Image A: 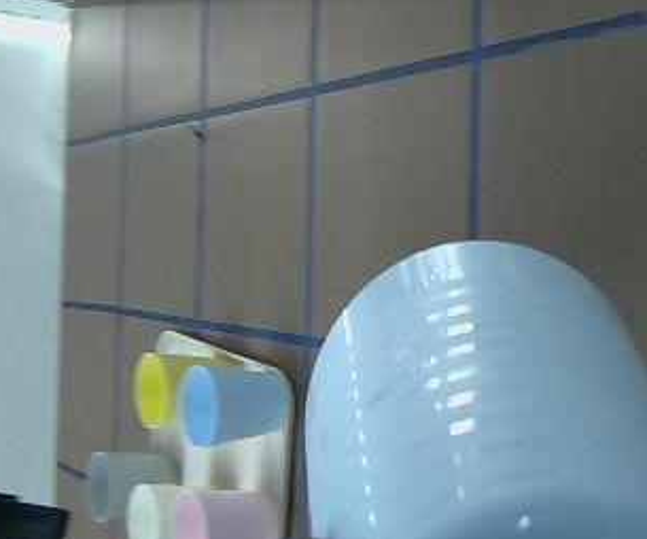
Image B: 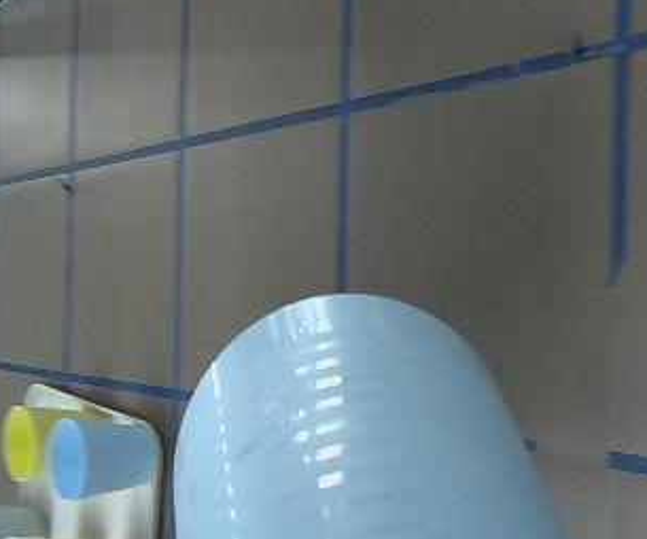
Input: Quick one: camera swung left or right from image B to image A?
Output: Left
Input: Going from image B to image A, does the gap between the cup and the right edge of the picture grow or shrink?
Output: Shrink
